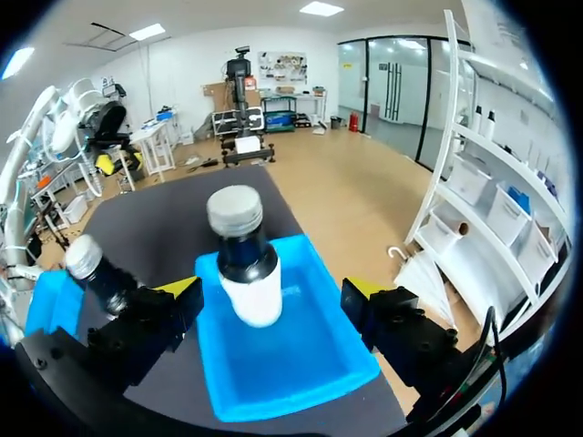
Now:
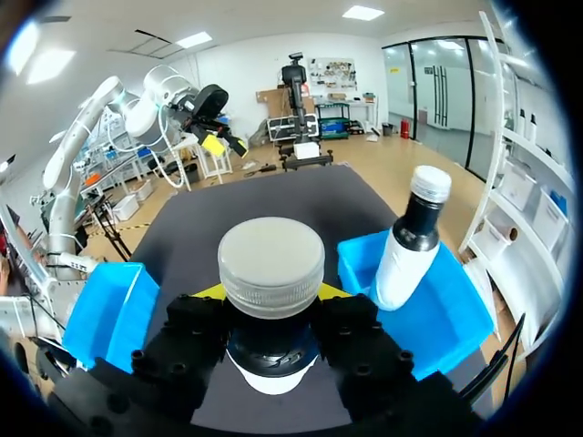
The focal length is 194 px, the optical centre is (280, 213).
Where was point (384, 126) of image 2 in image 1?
[333, 119]
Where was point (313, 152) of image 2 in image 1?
[254, 146]
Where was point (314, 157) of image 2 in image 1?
[255, 151]
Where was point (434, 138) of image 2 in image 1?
[384, 132]
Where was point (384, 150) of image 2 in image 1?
[331, 143]
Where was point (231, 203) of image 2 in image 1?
[143, 209]
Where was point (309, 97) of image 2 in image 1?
[255, 91]
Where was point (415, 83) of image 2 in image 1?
[368, 78]
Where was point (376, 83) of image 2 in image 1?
[327, 77]
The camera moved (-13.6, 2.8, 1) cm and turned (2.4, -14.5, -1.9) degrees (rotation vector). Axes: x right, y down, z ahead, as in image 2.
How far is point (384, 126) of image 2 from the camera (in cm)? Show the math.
Match in image 1: (333, 119)
Lens distortion: too large to triangulate
Estimated depth ~ 344.9 cm
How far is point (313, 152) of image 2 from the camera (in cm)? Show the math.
Match in image 1: (254, 146)
Lens distortion: small
Without the rotation = (254, 146) rotated by (-2.4, 14.5, 1.9) degrees = (305, 155)
Disparity in x = 305 - 313 = -8 px, too small to triangulate
Estimated depth ~ 239.7 cm
